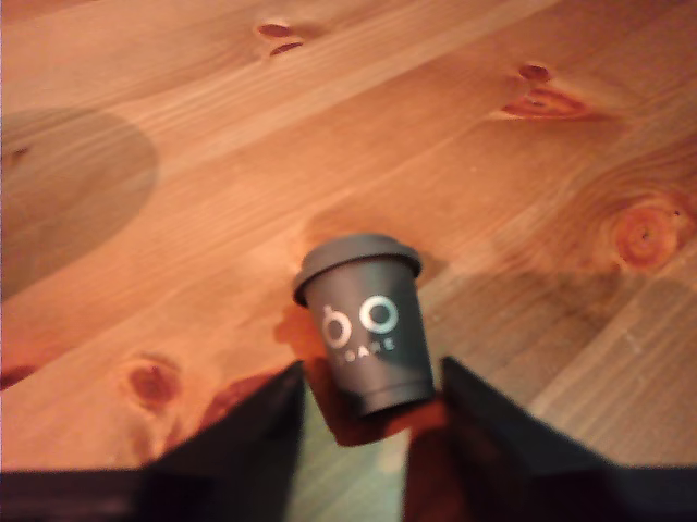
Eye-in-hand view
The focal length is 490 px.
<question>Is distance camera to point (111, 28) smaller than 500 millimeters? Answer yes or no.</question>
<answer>yes</answer>
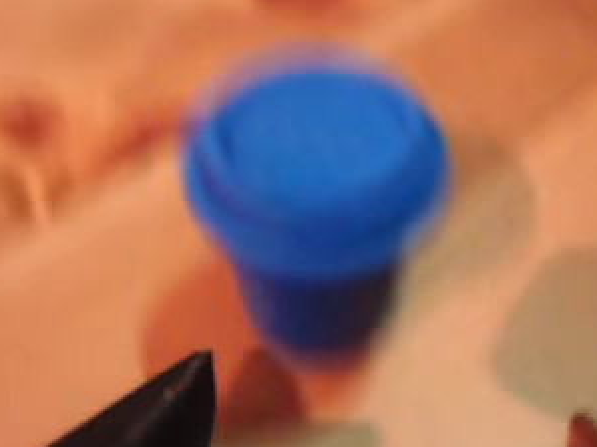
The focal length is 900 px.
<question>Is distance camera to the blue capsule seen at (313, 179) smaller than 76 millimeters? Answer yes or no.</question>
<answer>no</answer>
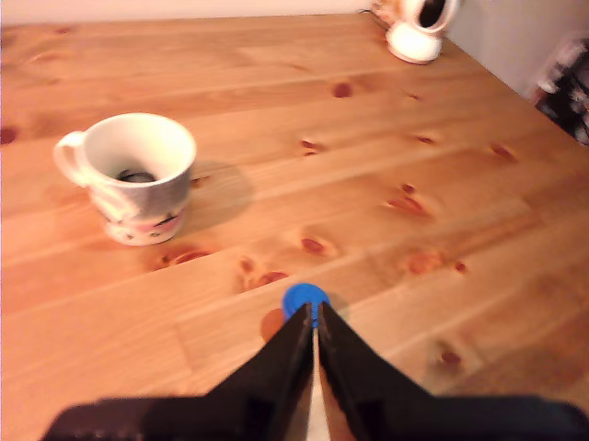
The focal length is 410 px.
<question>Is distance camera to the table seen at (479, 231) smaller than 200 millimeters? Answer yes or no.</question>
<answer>no</answer>
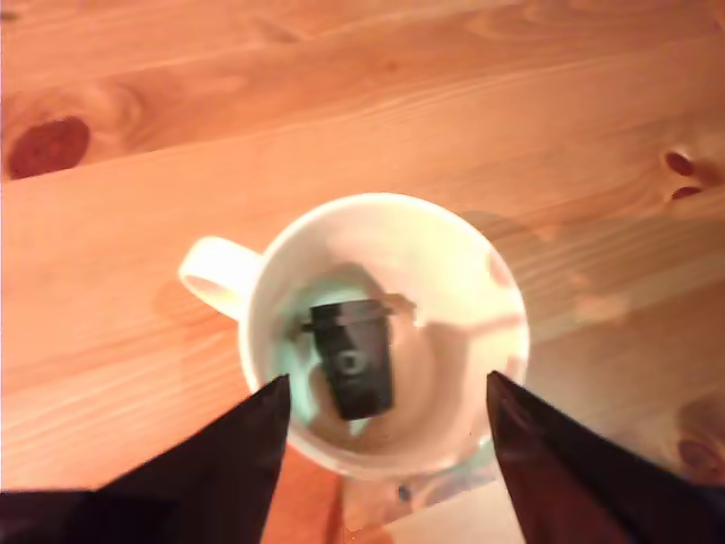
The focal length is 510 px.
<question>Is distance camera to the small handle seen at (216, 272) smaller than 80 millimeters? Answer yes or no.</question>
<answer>no</answer>
